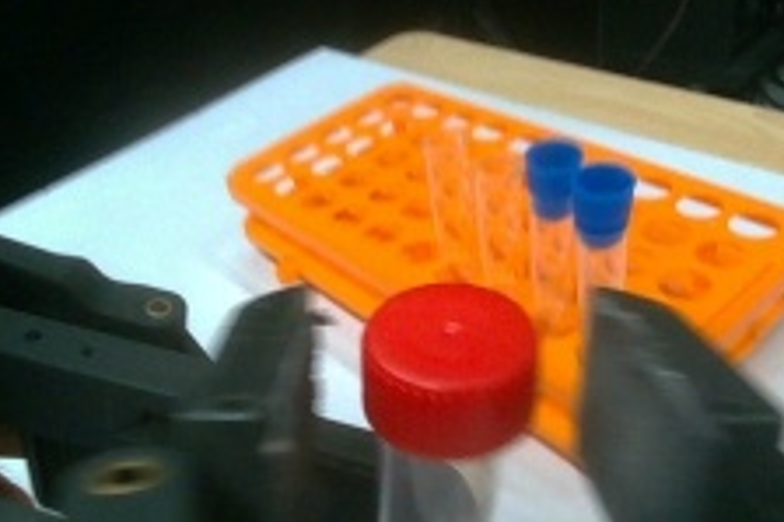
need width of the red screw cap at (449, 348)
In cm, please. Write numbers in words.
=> Two centimetres.
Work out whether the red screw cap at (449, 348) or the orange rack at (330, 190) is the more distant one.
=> The orange rack.
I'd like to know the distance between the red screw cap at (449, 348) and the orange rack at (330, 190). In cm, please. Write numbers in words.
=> Twenty-eight centimetres.
